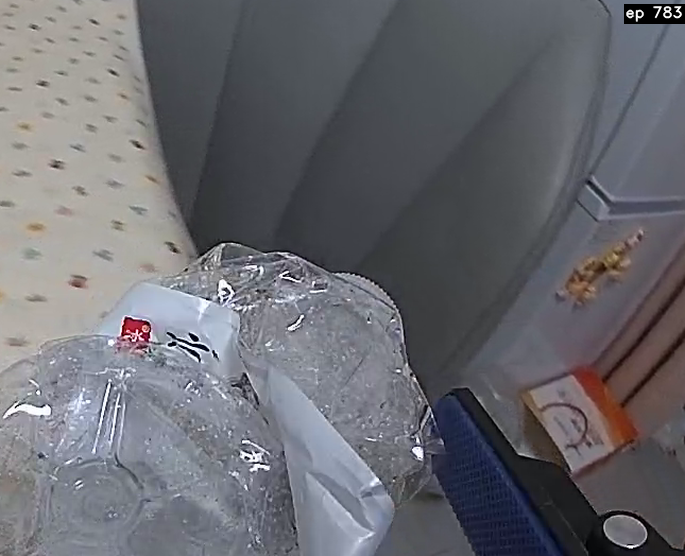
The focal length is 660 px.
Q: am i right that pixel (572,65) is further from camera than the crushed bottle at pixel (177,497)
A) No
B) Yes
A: B
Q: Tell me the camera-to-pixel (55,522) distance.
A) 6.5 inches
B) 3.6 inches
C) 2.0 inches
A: B
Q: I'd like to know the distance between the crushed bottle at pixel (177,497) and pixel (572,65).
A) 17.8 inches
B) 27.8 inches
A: A
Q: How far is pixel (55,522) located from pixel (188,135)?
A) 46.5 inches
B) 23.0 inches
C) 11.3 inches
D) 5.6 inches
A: B
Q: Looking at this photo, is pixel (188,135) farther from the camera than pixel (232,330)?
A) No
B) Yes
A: B
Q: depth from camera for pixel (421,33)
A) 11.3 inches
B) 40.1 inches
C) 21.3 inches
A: C
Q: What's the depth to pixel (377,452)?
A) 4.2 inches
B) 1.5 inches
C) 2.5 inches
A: A
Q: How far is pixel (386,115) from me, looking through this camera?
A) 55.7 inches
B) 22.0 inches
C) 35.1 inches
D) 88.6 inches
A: B
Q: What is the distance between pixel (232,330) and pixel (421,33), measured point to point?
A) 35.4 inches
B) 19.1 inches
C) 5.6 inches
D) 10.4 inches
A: B
